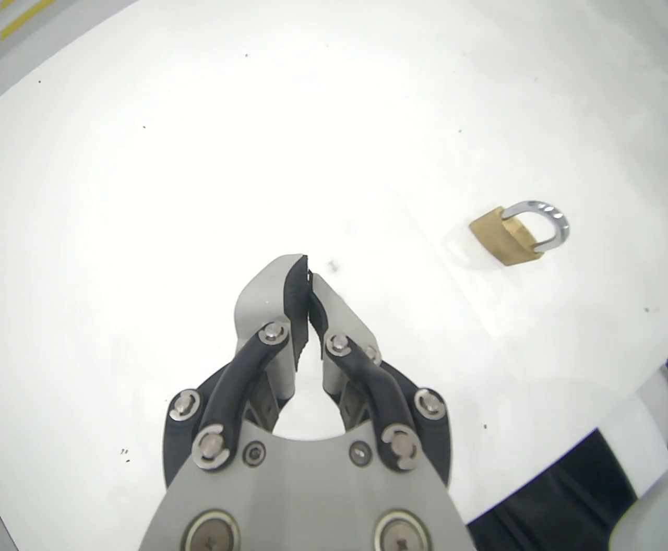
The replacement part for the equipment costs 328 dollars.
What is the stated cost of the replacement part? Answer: The replacement part costs 328 dollars.
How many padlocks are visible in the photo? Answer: One padlock
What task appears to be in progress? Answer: Possibly preparing to pick up an object
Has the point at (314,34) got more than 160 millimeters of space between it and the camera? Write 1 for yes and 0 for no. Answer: 1
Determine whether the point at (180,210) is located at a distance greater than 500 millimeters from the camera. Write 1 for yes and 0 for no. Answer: 0
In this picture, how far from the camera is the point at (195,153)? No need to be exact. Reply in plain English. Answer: 209 millimeters from the camera.
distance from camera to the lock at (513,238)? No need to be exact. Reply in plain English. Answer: Close to 165 millimeters.
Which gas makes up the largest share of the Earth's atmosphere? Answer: Nitrogen makes up the largest share of the Earth's atmosphere.
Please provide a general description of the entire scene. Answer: A two-jawed robotic gripper extends from the bottom of the image over a white surface with a few small dark marks. A metal object with a curved silver shackle lies to the right of the gripper. Black material is visible near the lower right corner, and yellow stripes appear at the upper left.
